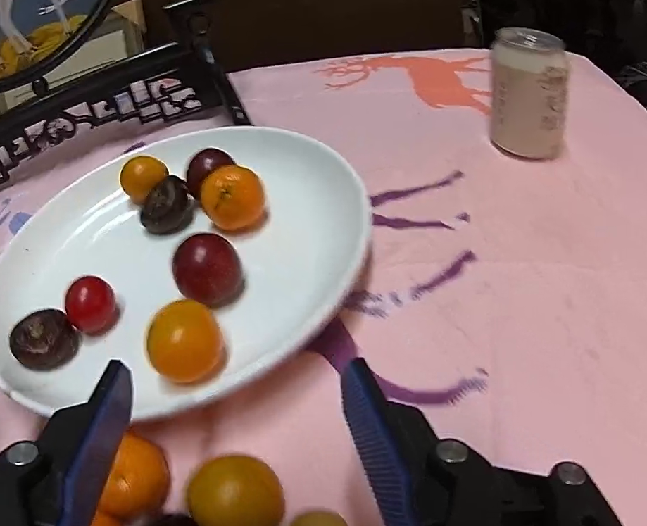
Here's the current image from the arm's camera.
The white plate @ (303, 228) and the pink patterned cloth @ (563, 291) sit about 16.2 cm from each other.
The real-world distance between the spot at pixel (377, 11) and the spot at pixel (437, 279) is approximately 92.6 cm.
The distance of the yellow fruit @ (236, 497) from the pink drink can @ (528, 94) is about 30.2 cm.
The estimated distance from the spot at pixel (20, 327) to the spot at pixel (263, 197) is 17.0 cm.
The distance from the camera to the pink drink can @ (528, 94) comes out to 27.2 cm.
The picture puts the pink patterned cloth @ (563, 291) at a depth of 21.4 cm.
The spot at pixel (377, 11) and the white plate @ (303, 228) differ in depth, and the closer of them is the white plate @ (303, 228).
